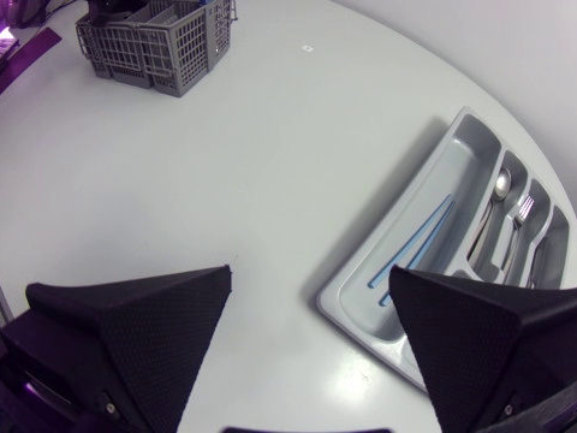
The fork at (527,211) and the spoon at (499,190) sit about 7 centimetres from each other.
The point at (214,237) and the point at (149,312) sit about 21 centimetres from each other.
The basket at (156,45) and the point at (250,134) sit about 17 centimetres from each other.
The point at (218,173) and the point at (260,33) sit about 32 centimetres from each other.
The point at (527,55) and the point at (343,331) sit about 65 centimetres from each other.
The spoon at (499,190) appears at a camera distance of 32 centimetres.
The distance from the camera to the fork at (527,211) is 31 centimetres.
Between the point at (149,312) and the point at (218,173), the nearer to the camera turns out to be the point at (149,312).
